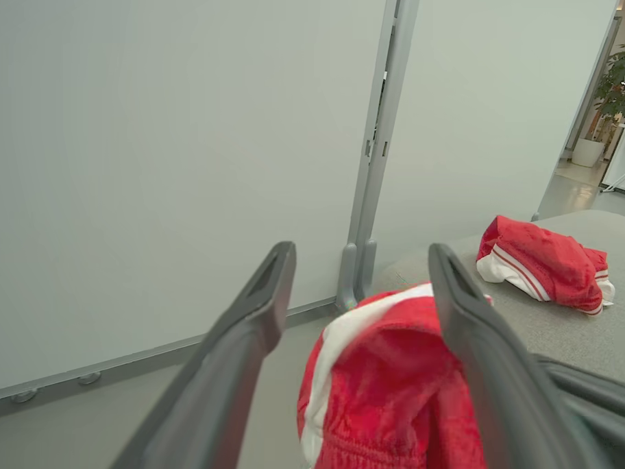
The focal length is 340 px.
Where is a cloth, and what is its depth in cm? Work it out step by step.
Pixel: (530, 257)
Edges: (536, 299), (560, 234)
Span in the image = sqrt((560 - 536)^2 + (299 - 234)^2) = 69 px
Physical span ≈ 9.6 cm
Distance = focal length * physical span / span in the image = 340 * 9.6 / 69 = 47.3 cm
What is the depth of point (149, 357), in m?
0.707
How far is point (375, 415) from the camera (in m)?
0.114
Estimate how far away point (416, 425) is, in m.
0.115
